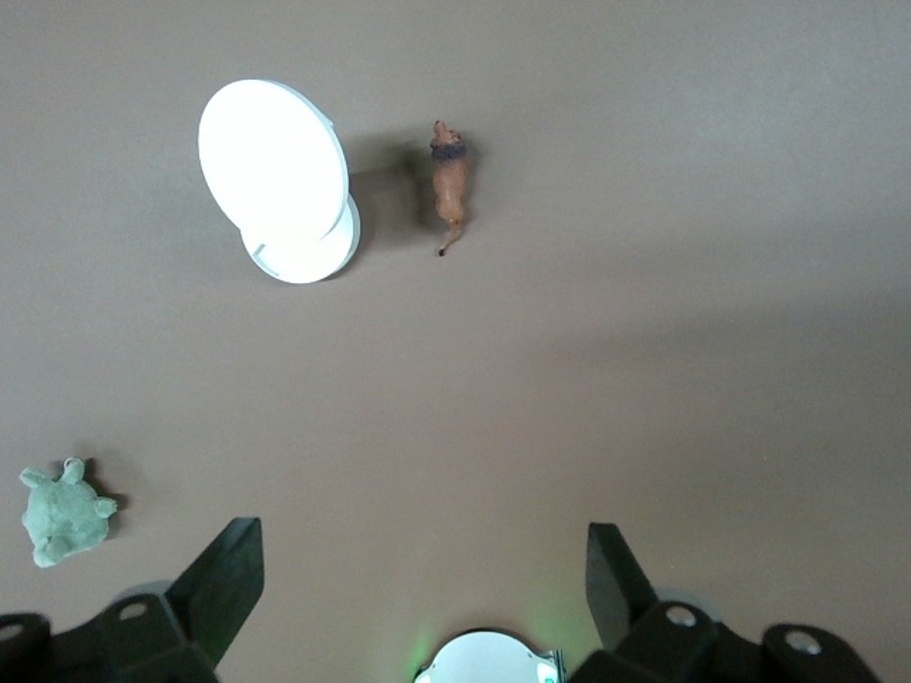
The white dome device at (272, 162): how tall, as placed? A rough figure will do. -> About 227 millimeters.
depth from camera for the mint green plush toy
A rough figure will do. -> About 628 millimeters.
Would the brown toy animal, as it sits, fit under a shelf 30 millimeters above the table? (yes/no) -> No.
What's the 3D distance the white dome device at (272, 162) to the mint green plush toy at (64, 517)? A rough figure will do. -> About 521 millimeters.
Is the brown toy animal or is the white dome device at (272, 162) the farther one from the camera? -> The brown toy animal.
